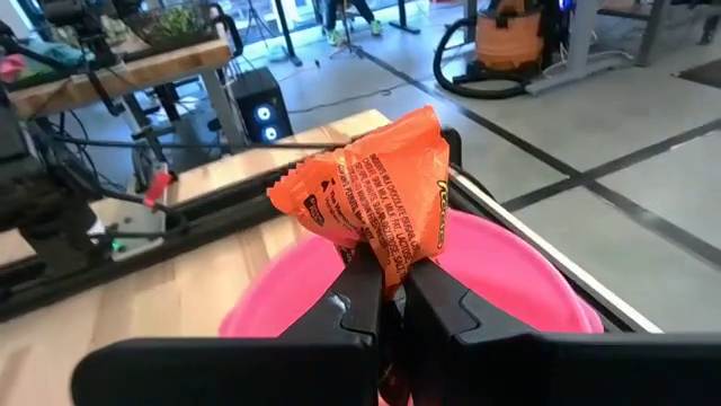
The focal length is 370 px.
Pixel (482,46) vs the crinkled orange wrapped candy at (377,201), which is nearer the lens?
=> Closer: the crinkled orange wrapped candy at (377,201)
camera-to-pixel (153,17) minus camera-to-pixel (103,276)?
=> By about 3.5 ft.
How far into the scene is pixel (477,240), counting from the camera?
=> Estimated at 0.6 ft.
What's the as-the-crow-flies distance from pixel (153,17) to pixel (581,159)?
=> Around 6.6 ft.
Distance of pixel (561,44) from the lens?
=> Close to 8.7 ft.
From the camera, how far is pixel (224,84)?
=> It's 4.7 ft away.
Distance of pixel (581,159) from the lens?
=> Close to 5.8 ft.
